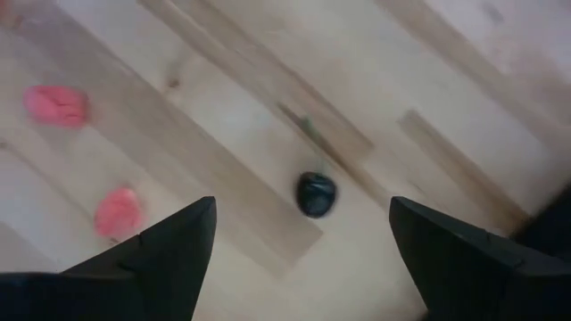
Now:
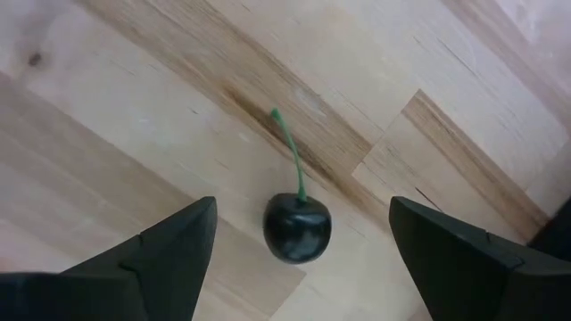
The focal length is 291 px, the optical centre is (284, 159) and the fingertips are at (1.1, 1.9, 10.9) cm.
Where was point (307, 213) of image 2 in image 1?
[321, 182]
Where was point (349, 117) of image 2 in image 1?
[358, 125]
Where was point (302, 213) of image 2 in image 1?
[319, 183]
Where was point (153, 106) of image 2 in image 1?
[235, 112]
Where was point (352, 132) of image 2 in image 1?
[360, 135]
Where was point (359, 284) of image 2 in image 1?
[360, 245]
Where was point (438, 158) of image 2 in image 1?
[426, 159]
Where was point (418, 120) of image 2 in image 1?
[410, 131]
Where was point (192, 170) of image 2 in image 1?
[254, 153]
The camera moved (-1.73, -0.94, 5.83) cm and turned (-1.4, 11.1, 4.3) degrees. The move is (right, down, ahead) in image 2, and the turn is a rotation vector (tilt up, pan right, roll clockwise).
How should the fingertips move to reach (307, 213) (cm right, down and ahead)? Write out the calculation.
Match in image 1: (321, 182)
Lens distortion: small
With the camera's turn undone = (321, 182) rotated by (1.4, -11.1, -4.3) degrees = (266, 174)
Shift in x = 266 − 307 = -41 px
Pixels from centre = 266 − 284 = -18 px
Depth = (focal length × move right − pixels from centre × move ahead) / shift = (291 × (-1.73) − (-18) × 5.83) / (-41) = (-503.43 − (-104.94)) / (-41) = -398.49 / (-41) = 9.7 cm
Right of the camera = (x − centre x) × depth / focal length = (307 − 284) × 9.7 / 291 = 0.8 cm
Down from the camera = (y − centre y) × depth / focal length = (213 − 159) × 9.7 / 291 = 1.8 cm
Offset = (right, down, depth) − fingertips = (0.8, 1.8, 9.7) − (1.1, 1.9, 10.9) = (-0.3, -0.1, -1.2) cm
Between the fingers? yes
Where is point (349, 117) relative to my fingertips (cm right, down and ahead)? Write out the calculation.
Match in image 1: (358, 125)
Lens distortion: small
With the camera's turn undone = (358, 125) rotated by (1.4, -11.1, -4.3) degrees = (297, 116)
Shift in x = 297 − 349 = -52 px
Pixels from centre = 297 − 284 = 13 px
Depth = (focal length × move right − pixels from centre × move ahead) / shift = (291 × (-1.73) − 13 × 5.83) / (-52) = (-503.43 − 75.79) / (-52) = -579.22 / (-52) = 11.1 cm
Right of the camera = (x − centre x) × depth / focal length = (349 − 284) × 11.1 / 291 = 2.5 cm
Down from the camera = (y − centre y) × depth / focal length = (117 − 159) × 11.1 / 291 = -1.6 cm
Offset = (right, down, depth) − fingertips = (2.5, -1.6, 11.1) − (1.1, 1.9, 10.9) = (1.4, -3.5, 0.2) cm
Between the fingers? no
